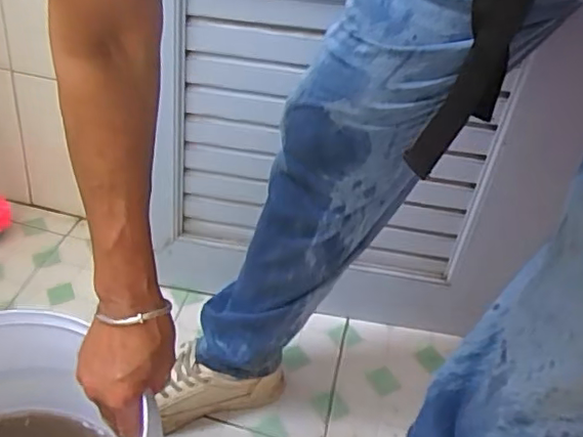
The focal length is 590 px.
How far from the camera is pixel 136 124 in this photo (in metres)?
0.415

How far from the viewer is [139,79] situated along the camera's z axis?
1.334 ft

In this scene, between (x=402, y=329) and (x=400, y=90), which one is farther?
(x=402, y=329)

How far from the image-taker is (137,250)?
44.4cm

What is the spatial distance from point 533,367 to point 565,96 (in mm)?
316

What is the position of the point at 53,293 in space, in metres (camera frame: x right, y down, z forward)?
(-0.361, 0.113, 0.868)

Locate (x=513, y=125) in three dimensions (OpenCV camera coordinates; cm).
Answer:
(25.2, -10.8, 69.3)

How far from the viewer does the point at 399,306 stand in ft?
2.960

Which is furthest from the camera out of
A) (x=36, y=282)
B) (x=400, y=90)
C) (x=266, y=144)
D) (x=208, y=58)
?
(x=36, y=282)

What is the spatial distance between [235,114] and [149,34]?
366 mm

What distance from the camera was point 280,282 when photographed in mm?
629

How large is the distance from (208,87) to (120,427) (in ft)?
1.375

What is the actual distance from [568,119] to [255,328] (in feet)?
1.358

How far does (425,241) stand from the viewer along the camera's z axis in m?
0.819

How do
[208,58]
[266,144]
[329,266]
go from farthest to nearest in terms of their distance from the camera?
[266,144] → [208,58] → [329,266]

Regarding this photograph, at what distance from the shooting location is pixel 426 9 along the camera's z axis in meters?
0.454

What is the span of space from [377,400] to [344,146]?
42.8cm

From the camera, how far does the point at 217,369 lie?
2.317 feet

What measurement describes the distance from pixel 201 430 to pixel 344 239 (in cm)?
32.0

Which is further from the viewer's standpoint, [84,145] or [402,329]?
[402,329]

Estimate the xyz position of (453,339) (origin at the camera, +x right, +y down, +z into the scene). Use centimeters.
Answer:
(23.5, 17.6, 90.5)

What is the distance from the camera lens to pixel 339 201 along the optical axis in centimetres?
55.4

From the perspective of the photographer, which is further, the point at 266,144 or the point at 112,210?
the point at 266,144
